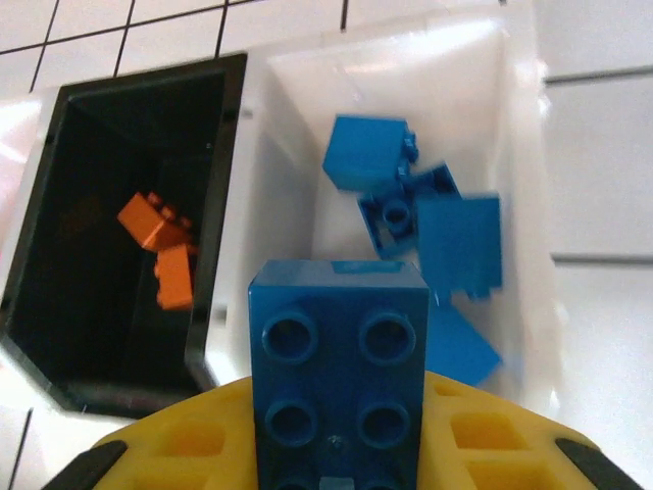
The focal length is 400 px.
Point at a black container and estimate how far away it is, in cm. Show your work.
Position in the image: (87, 329)
Edge pixels: (99, 412), (134, 75)
Span in pixels = √((134 - 99)² + (412 - 75)²) = 339 px
Actual span ≈ 18.0 cm
Depth = focal length × actual span / span in pixels = 400 × 18.0 / 339 = 21.2 cm
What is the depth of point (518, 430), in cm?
6.4
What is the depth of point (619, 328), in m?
0.18
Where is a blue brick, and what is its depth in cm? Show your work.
Position in the image: (339, 327)
Edge pixels: (253, 375), (423, 375)
Span in pixels = 423 - 253 = 170 px
Actual span ≈ 2.9 cm
Depth = focal length × actual span / span in pixels = 400 × 2.9 / 170 = 6.8 cm
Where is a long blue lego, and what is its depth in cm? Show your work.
Position in the image: (459, 237)
Edge pixels: (457, 198), (460, 290)
Span in pixels = √((460 - 457)² + (290 - 198)²) = 92 px
Actual span ≈ 3.7 cm
Depth = focal length × actual span / span in pixels = 400 × 3.7 / 92 = 16.1 cm
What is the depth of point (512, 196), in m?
0.14
